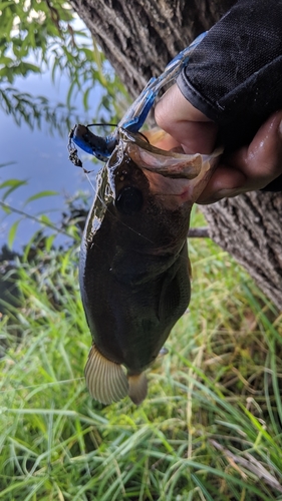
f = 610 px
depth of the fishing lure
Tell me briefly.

351 millimetres, roughly.

